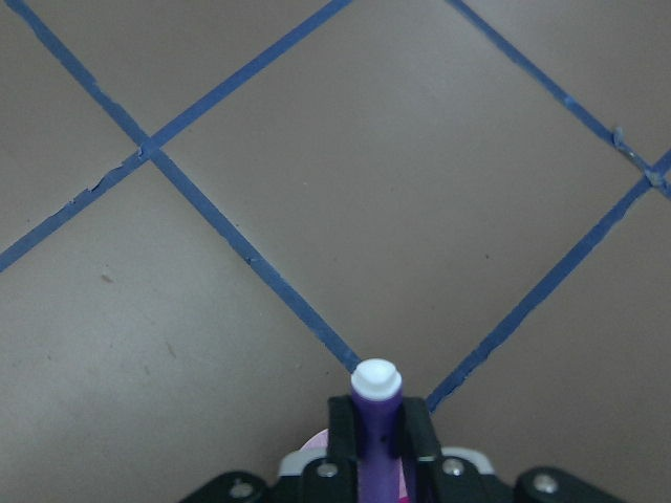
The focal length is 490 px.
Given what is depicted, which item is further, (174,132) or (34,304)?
(174,132)

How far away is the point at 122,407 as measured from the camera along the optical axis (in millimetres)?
281

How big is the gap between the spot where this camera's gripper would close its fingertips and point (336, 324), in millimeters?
140

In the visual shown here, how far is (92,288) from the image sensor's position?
0.296m

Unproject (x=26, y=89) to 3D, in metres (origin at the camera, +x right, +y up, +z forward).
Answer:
(-0.210, 0.111, 0.326)

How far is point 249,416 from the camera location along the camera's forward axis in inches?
11.15

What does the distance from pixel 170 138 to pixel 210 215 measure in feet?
0.199

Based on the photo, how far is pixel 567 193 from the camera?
0.330 meters

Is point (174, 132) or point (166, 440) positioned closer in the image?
point (166, 440)

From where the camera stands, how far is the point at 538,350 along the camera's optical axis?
0.993 feet

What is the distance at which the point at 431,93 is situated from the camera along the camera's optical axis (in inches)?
13.51

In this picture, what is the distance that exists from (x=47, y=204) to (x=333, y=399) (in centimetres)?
25.2

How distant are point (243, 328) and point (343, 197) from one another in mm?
105

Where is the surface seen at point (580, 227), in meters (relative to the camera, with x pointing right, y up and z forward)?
(0.162, 0.017, 0.325)

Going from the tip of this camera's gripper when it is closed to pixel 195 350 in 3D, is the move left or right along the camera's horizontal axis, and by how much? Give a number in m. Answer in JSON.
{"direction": "left", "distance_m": 0.098}

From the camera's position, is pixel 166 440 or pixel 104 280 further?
pixel 104 280

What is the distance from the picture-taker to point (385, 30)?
354 mm

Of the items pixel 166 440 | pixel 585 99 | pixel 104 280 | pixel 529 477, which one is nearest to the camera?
pixel 529 477

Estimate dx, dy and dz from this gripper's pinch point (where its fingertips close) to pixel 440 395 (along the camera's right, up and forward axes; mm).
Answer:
(49, -28, 132)

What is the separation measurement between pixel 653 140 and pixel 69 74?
1.344ft

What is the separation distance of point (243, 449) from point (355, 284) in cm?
11.7

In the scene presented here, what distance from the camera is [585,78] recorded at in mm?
354

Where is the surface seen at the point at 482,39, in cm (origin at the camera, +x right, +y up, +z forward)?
(10.6, 15.7, 35.7)

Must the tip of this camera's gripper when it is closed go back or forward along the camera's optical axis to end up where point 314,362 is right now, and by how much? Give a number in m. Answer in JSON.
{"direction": "forward", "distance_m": 0.133}

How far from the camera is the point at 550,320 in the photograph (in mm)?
308

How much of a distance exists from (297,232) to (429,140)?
0.111 meters

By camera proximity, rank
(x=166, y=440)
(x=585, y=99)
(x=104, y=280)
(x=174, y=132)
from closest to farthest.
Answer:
(x=166, y=440)
(x=104, y=280)
(x=174, y=132)
(x=585, y=99)
